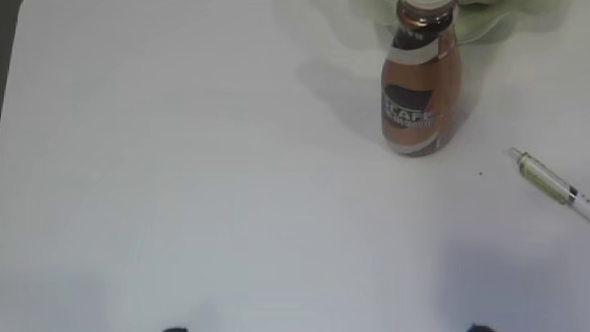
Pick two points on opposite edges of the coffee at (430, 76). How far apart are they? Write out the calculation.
Real span ≈ 5.6 cm
Endpoints: (381, 75), (461, 77)
Apparent span = √((461 − 381)² + (77 − 75)²) = 80 px
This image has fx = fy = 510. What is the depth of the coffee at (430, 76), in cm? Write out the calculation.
Depth = focal length × real span ÷ apparent span = 510 × 5.6 ÷ 80 = 35.7 cm
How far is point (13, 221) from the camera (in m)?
0.46
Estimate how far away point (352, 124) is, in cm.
45.4
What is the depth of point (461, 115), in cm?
44.3
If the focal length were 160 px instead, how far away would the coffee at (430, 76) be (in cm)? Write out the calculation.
Depth = focal length × real span ÷ apparent span = 160 × 5.6 ÷ 80 = 11.2 cm
